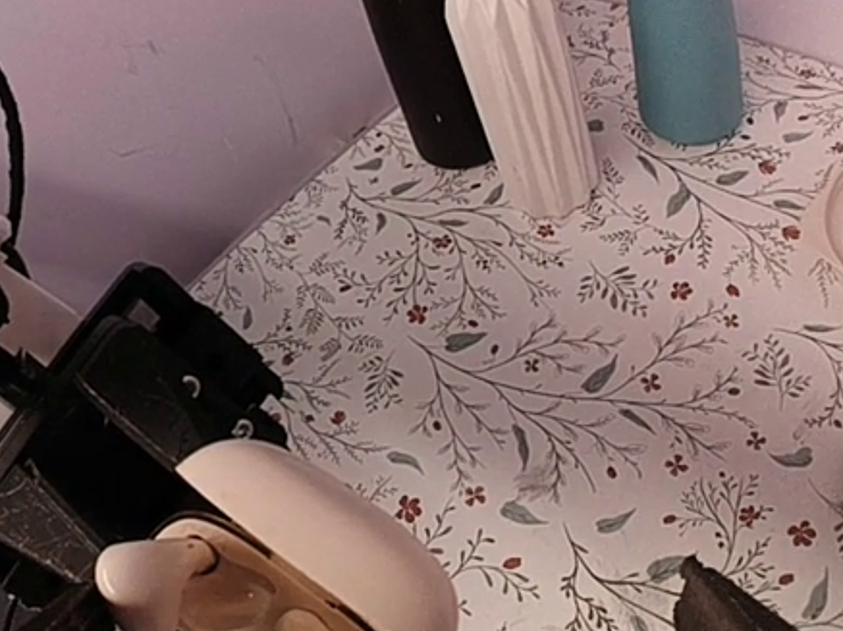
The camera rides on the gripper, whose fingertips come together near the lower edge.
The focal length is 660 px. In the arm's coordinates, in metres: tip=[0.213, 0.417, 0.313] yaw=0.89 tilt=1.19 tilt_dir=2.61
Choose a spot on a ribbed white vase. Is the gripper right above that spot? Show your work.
Ribbed white vase: at (502, 14)
Going straight down, the gripper lands at: (395, 622)
Error right in the picture ≈ 0.047 m
Error up in the picture ≈ 0.373 m
Picture right, in the arm's axes = (cos(yaw), sin(yaw)) = (cos(0.89), sin(0.89)) = (0.629, 0.777)
Picture up, in the arm's axes = (-sin(yaw), cos(yaw)) = (-0.777, 0.629)
Move = error right × picture right + error up × picture up = 0.047 × (0.629, 0.777) + 0.373 × (-0.777, 0.629) = (-0.260, 0.271) m
Goal = tip + move = (0.213, 0.417) + (-0.260, 0.271) = (-0.047, 0.688) m
Length of the move = √((-0.260)² + 0.271²) = 0.376 m
Lined up (within 0.02 m)? 0.376 ≥ 0.02, so no
